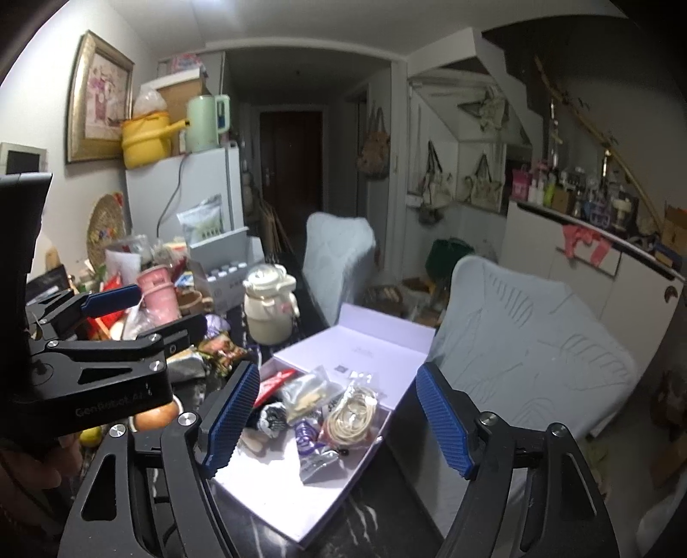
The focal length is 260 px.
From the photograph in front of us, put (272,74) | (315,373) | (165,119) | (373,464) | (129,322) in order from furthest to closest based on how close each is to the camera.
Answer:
(272,74) > (165,119) > (129,322) > (315,373) > (373,464)

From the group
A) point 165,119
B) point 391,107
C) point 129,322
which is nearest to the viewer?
point 129,322

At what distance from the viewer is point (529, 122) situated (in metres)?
1.084

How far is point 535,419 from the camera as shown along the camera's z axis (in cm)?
32.6

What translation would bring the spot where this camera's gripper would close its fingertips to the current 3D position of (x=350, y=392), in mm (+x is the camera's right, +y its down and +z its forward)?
(14, 99, 212)

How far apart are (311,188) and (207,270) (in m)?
3.408

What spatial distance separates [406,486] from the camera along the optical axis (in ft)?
0.925

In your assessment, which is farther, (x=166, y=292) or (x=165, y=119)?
(x=165, y=119)

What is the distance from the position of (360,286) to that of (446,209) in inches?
70.98

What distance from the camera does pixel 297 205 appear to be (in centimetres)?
377.4

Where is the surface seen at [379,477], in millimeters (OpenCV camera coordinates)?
(56, 255, 298)

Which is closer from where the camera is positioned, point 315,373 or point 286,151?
point 315,373

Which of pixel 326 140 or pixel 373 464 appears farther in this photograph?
pixel 326 140

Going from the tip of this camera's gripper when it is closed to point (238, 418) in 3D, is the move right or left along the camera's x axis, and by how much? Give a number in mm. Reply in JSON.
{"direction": "left", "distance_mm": 38}

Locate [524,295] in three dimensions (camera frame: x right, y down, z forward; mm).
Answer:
(362, 5, 425)

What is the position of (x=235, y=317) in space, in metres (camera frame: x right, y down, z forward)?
(-0.268, 0.065, 0.654)

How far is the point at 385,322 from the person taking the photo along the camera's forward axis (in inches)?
22.34

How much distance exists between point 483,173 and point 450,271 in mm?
1006

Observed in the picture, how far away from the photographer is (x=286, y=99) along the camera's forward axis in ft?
9.192

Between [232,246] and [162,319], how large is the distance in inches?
13.04

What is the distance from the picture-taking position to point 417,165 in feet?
5.870

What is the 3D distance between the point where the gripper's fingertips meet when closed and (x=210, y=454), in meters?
0.079

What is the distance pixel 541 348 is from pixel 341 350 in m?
0.381

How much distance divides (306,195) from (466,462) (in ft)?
13.196

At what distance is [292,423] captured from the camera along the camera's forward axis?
0.338 metres

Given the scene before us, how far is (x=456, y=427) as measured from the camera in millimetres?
74

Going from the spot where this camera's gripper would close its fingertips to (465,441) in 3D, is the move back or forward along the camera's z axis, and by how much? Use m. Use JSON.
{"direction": "back", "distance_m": 0.062}
